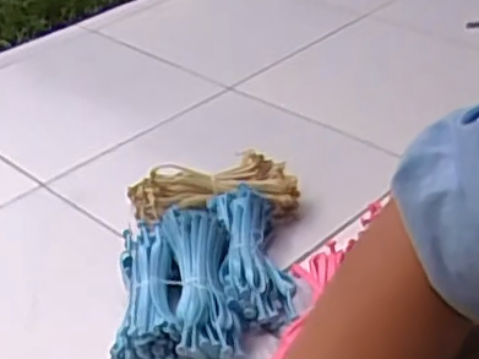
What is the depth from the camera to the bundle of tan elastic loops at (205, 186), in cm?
106.0
